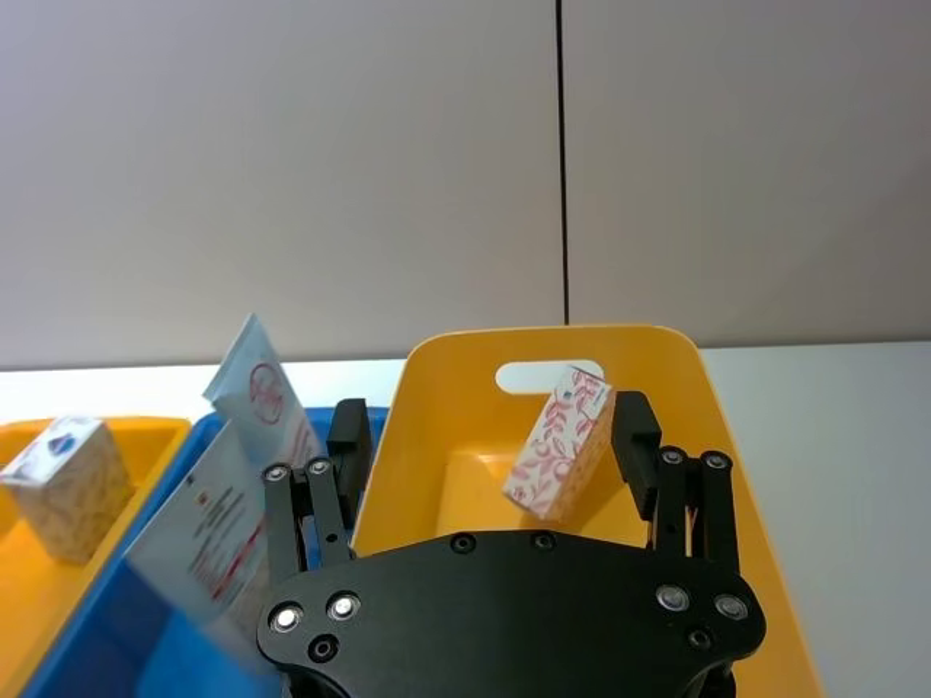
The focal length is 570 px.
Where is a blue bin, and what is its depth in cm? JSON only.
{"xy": [124, 643], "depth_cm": 34.8}
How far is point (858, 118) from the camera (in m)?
0.427
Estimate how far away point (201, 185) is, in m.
0.502
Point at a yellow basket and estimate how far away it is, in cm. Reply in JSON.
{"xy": [457, 429], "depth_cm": 46.6}
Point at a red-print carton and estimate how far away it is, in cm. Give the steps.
Location: (570, 436)
Edges: (531, 512), (600, 379)
Span in pixels = sqrt((600 - 531)**2 + (512 - 379)**2) = 150 px
Actual span ~ 9.8 cm
Distance from the camera = focal length * actual span / span in pixels = 570 * 9.8 / 150 = 37.2 cm
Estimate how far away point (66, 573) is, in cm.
42.6
